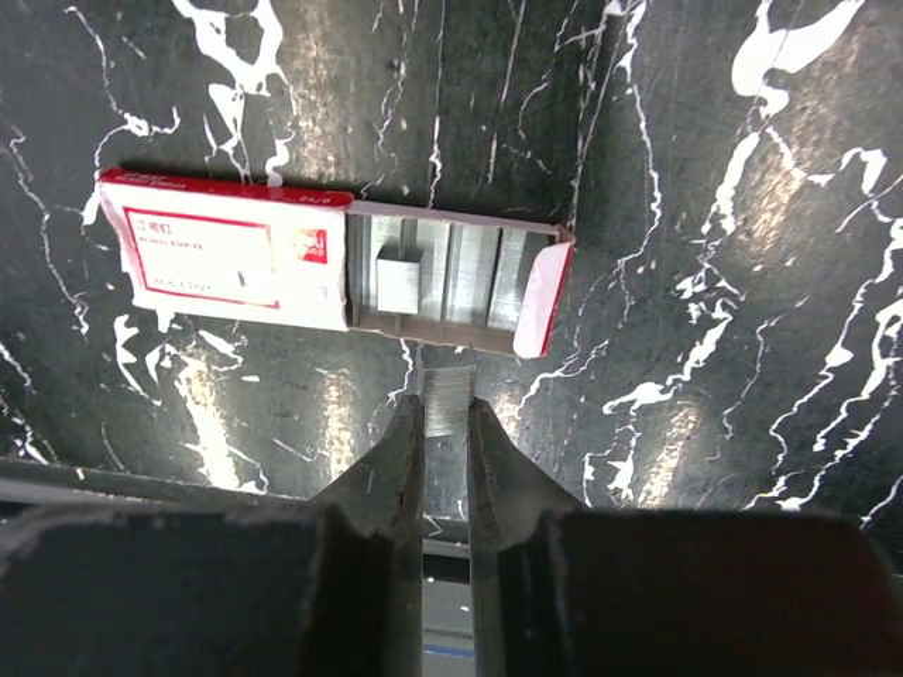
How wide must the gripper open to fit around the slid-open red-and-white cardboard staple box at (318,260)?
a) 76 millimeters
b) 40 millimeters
b

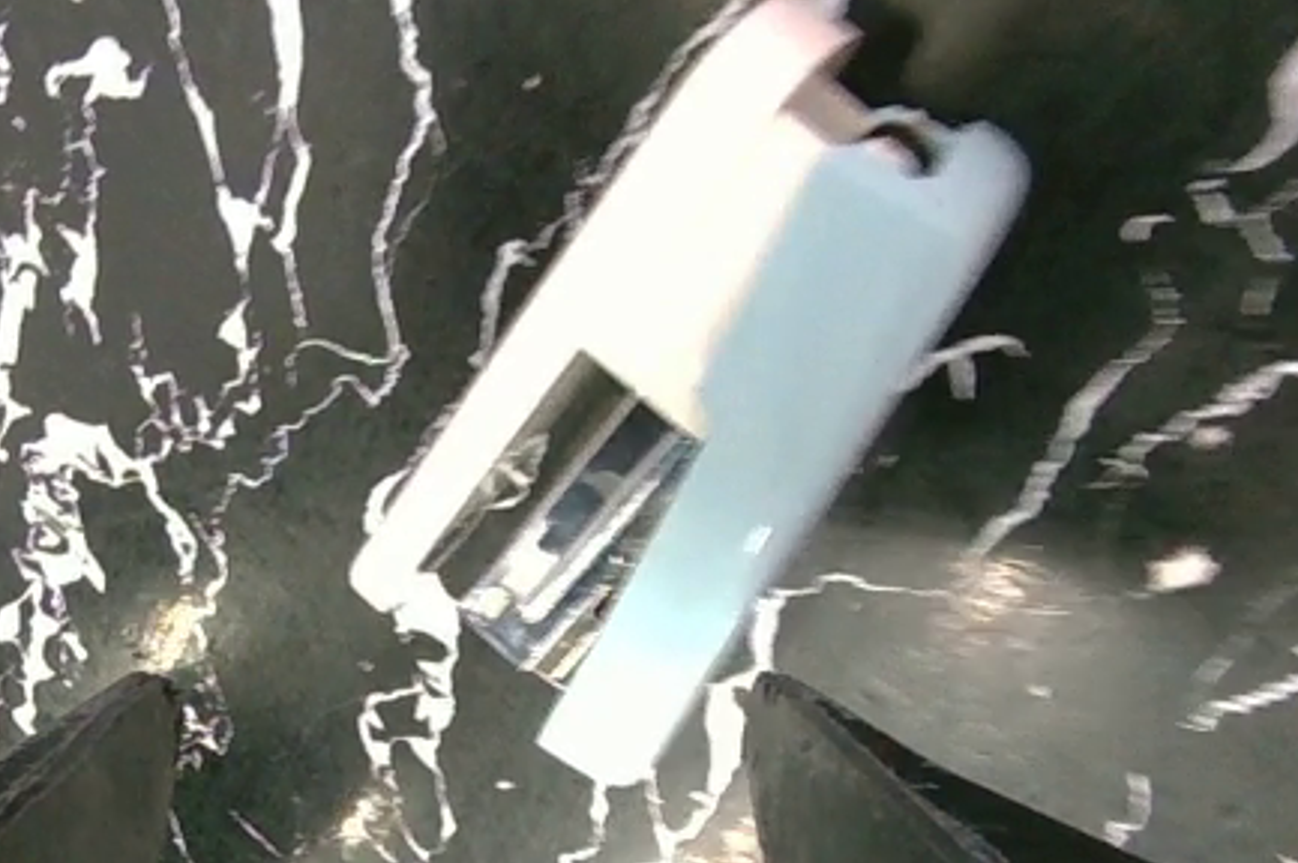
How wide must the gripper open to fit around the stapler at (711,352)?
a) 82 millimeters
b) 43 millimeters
b

